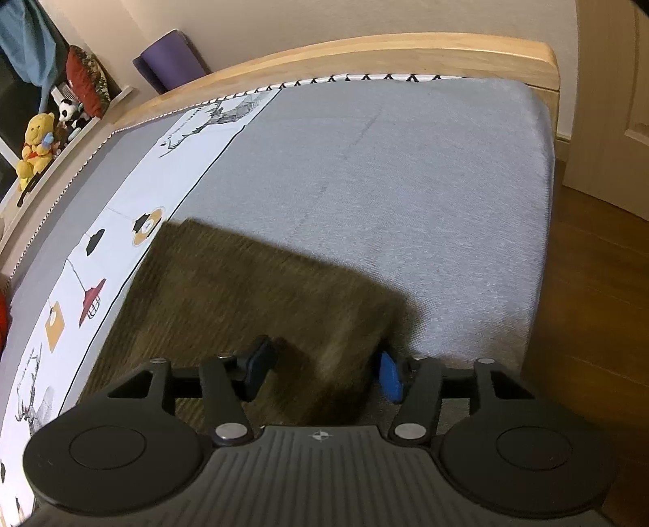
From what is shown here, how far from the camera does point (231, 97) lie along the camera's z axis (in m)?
0.492

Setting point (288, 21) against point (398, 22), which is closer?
point (398, 22)

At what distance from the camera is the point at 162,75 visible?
88.0 cm

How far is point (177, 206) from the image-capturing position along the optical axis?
0.339m

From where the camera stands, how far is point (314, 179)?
259 millimetres

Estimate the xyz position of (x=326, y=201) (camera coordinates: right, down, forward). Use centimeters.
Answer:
(0.4, -5.5, 23.8)

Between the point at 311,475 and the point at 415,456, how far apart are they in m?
0.020

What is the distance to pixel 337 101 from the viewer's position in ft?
1.065

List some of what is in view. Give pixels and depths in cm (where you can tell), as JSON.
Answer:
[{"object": "pants", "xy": [243, 300]}, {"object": "headboard", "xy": [406, 53], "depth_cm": 27.5}, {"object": "bed", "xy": [406, 183], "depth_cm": 21.6}]

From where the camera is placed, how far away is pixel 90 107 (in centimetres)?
89.4

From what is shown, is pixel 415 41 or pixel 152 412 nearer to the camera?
pixel 152 412

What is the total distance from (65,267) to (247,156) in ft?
1.490

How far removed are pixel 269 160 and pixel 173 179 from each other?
0.181 m

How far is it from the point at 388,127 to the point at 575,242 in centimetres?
52.8

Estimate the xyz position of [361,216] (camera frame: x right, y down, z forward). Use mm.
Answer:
(29, -39, 216)

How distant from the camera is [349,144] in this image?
26.8 cm

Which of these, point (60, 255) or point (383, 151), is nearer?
point (383, 151)

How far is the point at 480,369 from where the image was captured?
0.265ft
